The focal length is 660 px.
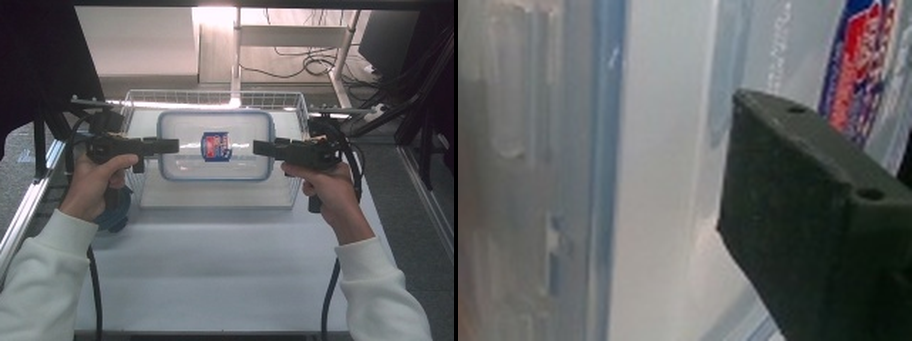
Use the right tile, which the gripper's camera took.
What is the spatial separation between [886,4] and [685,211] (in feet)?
0.385

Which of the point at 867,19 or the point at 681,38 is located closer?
the point at 681,38

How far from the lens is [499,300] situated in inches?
4.35

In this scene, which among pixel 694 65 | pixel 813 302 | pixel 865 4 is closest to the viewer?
pixel 813 302

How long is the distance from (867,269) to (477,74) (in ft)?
0.195

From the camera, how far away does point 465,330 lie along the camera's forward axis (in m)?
0.123

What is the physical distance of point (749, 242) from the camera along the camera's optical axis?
0.106 meters

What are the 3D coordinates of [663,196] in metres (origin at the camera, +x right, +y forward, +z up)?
(-0.004, 0.116, -0.004)

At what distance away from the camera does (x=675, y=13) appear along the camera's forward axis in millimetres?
103

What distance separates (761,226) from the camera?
0.103 m

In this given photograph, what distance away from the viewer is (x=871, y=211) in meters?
0.083

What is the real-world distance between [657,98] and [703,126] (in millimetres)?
23

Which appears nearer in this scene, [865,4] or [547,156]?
[547,156]

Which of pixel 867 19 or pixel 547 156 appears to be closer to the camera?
pixel 547 156

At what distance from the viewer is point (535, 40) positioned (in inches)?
3.53

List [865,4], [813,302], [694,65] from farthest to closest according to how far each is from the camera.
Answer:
[865,4] → [694,65] → [813,302]

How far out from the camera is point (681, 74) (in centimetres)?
11.0

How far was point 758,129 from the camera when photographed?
0.103 metres

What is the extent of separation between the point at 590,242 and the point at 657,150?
2.0 cm

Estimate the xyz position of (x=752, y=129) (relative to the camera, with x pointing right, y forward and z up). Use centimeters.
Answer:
(1.0, 10.5, 0.6)

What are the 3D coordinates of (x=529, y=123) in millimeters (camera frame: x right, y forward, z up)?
(-23, 94, 7)

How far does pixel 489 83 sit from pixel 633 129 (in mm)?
22

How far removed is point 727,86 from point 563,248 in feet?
0.164
